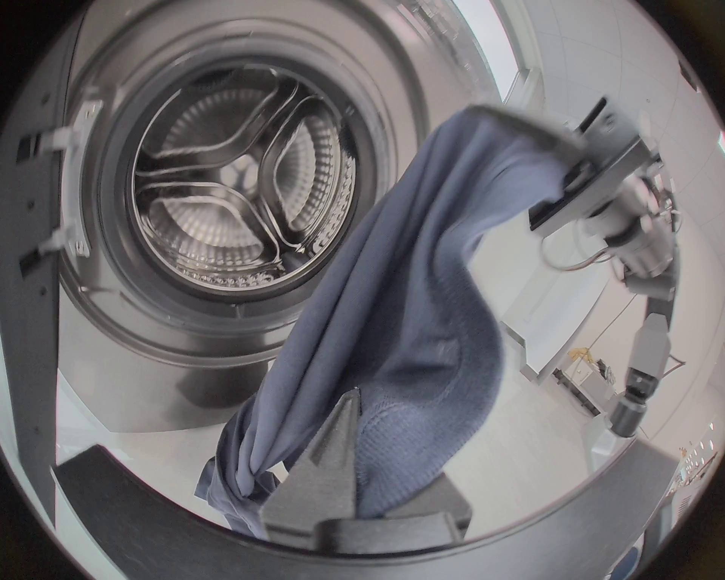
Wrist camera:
Seen from the camera, point 212,288 lies at a depth of 24.7 cm.
The estimated depth of point 306,201 from the camera is 48.6 cm.
Of point 305,151 and point 503,252, the camera is closer to point 305,151.
Comparing how far point 269,358 and point 190,357 are from the camera, the nearer is point 190,357.
Point 220,355 appears at a camera distance of 23.5 cm.
A straight line from point 269,358 to point 503,252 would be 255.2 cm long.
